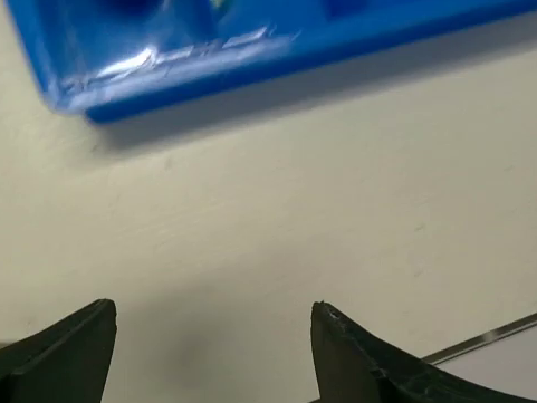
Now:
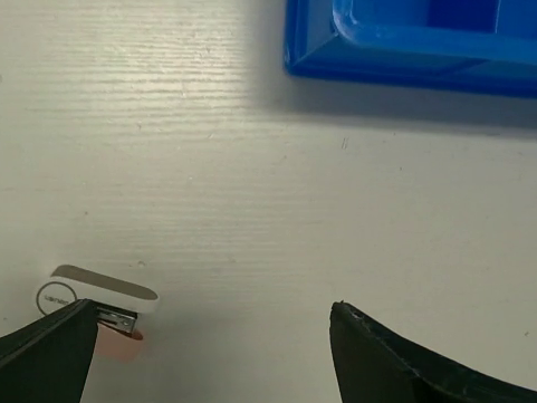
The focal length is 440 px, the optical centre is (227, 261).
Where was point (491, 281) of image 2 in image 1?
[361, 237]
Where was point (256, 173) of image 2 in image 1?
[98, 217]
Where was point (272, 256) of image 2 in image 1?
[141, 281]
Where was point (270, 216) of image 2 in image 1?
[125, 248]
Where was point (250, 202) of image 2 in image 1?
[103, 243]
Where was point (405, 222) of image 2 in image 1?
[253, 213]
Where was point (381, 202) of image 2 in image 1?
[223, 203]
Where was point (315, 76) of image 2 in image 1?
[115, 119]
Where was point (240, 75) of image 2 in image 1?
[52, 141]
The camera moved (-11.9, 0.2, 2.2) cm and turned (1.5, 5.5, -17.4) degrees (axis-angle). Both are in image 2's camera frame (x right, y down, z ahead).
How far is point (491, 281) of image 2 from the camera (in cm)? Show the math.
In image 1: (361, 237)
Lens distortion: small
Corrected for the turn = (361, 237) rotated by (-1.5, -5.5, 17.4) degrees = (316, 283)
Parallax in x = 316 - 491 = -175 px
Pixels from centre = 316 - 227 = 89 px
Depth = (focal length * move right - pixels from centre * move ahead) / parallax = (440 * (-11.9) - 89 * 2.2) / (-175) = (-5236 - 195.8) / (-175) = -5431.8 / (-175) = 31.0 cm
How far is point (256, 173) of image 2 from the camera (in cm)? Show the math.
In image 1: (98, 217)
Lens distortion: small
Corrected for the turn = (98, 217) rotated by (-1.5, -5.5, 17.4) degrees = (70, 183)
Parallax in x = 70 - 256 = -186 px
Pixels from centre = 70 - 227 = -157 px
Depth = (focal length * move right - pixels from centre * move ahead) / parallax = (440 * (-11.9) - (-157) * 2.2) / (-186) = (-5236 - (-345.4)) / (-186) = -4890.6 / (-186) = 26.3 cm
